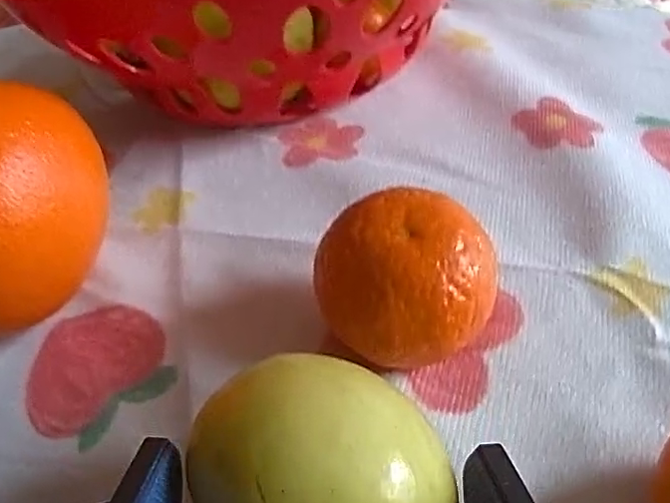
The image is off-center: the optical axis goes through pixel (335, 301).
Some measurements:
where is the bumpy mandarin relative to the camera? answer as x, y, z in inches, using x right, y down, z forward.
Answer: (0.8, -0.1, 5.4)
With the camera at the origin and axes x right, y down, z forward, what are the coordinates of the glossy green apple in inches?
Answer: (0.0, 1.2, 3.8)
